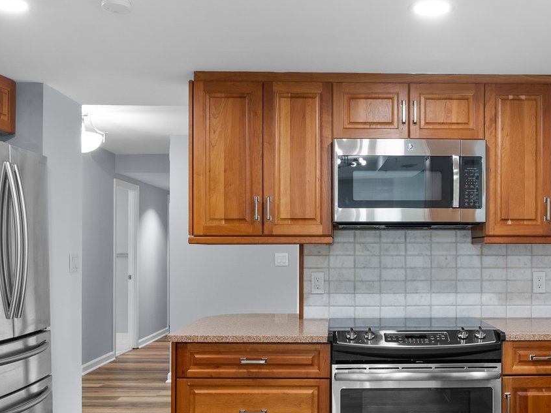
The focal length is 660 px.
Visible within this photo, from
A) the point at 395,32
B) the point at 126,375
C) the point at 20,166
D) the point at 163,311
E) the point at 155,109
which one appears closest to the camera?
the point at 395,32

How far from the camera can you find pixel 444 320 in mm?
3492

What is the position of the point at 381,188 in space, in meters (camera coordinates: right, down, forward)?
(0.54, -0.08, 3.27)

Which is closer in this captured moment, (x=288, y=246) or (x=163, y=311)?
(x=288, y=246)

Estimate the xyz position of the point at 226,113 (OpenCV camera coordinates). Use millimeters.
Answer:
(-229, -458, 3450)

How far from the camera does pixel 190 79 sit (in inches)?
143

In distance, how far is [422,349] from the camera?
2912 mm

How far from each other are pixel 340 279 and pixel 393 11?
1607mm

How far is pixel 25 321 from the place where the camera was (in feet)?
10.7

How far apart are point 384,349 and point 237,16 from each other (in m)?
1.55

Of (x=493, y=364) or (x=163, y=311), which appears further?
(x=163, y=311)

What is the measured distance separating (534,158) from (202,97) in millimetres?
1724

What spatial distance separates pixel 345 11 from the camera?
2571 mm

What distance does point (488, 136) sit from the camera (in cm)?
332

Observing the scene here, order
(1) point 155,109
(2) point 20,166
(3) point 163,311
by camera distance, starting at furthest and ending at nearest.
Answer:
1. (3) point 163,311
2. (1) point 155,109
3. (2) point 20,166

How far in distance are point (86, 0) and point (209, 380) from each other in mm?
1662

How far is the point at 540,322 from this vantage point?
3335mm

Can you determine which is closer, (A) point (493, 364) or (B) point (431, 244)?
(A) point (493, 364)

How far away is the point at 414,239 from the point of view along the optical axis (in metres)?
3.62

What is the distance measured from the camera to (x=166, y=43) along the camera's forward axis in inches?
120

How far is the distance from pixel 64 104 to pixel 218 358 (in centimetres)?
184

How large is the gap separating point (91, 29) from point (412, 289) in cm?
204

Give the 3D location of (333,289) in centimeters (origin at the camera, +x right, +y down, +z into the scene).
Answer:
(33, 47, 366)
